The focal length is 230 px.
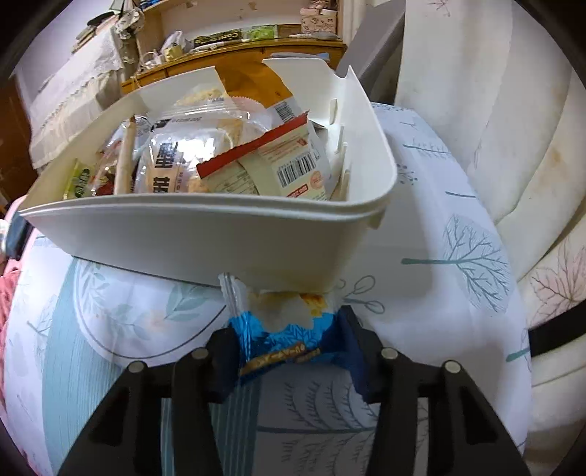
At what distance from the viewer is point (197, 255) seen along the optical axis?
0.096m

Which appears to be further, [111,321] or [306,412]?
[111,321]

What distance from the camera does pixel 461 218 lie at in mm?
172

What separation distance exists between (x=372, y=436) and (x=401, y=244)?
0.135 m

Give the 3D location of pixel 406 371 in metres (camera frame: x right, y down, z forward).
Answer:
(0.040, 0.043, 0.065)

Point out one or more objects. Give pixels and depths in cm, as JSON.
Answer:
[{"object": "blue snack packet", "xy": [282, 330], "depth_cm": 10.2}, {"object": "white bin", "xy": [205, 234], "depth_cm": 7.7}, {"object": "printed cloth", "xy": [458, 256], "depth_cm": 15.0}]

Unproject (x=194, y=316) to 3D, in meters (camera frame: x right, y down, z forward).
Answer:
(-0.065, 0.042, 0.132)

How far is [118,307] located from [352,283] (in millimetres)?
178

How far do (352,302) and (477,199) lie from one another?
7.90 inches

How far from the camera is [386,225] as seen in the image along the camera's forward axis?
0.167 m

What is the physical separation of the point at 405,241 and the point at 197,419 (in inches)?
6.67

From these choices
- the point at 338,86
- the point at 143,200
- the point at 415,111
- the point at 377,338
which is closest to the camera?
the point at 143,200

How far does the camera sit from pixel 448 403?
0.157 feet

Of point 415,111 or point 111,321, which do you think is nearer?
point 111,321

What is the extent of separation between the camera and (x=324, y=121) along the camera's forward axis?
24.9cm

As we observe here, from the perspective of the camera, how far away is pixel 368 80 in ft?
1.162

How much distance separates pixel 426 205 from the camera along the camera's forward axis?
0.179m

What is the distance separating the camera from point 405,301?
0.134 meters
